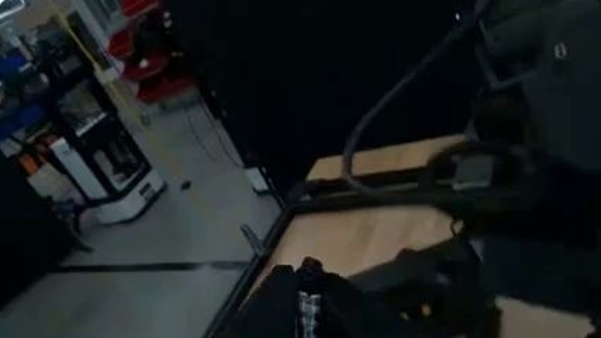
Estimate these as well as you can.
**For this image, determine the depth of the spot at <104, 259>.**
It's roughly 329.9 centimetres from the lens.

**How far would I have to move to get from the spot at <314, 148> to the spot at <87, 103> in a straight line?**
Around 264.4 centimetres, point to point.

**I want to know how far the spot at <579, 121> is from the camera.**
About 23.9 centimetres from the camera.

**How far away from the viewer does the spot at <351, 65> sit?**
It's about 137.1 centimetres away.

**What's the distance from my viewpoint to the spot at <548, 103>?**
I'd say 24.5 centimetres.

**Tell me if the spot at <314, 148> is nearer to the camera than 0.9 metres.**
no

